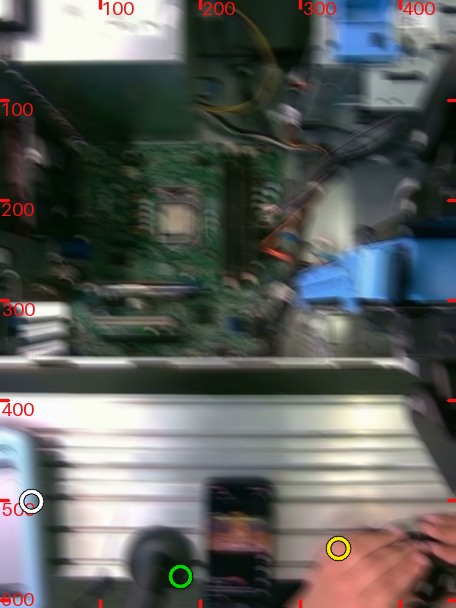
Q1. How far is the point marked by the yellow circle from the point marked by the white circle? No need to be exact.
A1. 0.36 m

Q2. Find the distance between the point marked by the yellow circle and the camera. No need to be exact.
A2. 0.44 m

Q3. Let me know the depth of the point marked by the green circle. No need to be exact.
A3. 0.44 m

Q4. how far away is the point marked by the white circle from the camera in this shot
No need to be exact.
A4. 0.42 m

